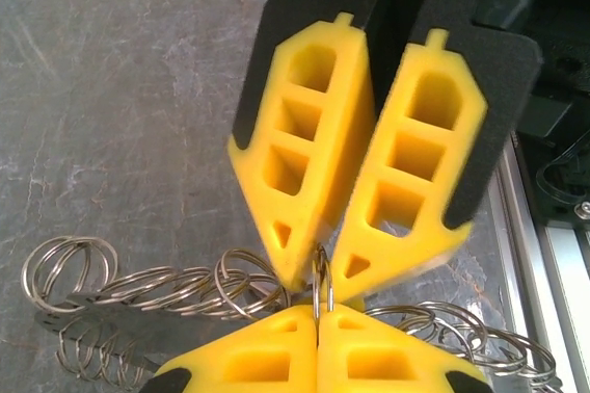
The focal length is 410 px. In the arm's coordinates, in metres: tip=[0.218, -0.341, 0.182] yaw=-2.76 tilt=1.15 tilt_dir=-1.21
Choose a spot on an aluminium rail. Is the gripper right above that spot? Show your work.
Aluminium rail: at (587, 267)
Where the gripper would land: below the image
Gap right in the image ≈ 0.198 m
Gap up in the image ≈ 0.102 m
Image right, in the arm's axes = (cos(yaw), sin(yaw)) = (cos(-2.76), sin(-2.76)) = (-0.928, -0.372)
Image up, in the arm's axes = (-sin(yaw), cos(yaw)) = (0.372, -0.928)
Move = gap right × image right + gap up × image up = 0.198 × (-0.928, -0.372) + 0.102 × (0.372, -0.928) = (-0.146, -0.168) m
New position = tip + move = (0.218, -0.341) + (-0.146, -0.168) = (0.072, -0.509) m
Length of the move = √((-0.146)² + (-0.168)²) = 0.223 m
Lined up (within 0.02 m)? 0.223 ≥ 0.02, so no
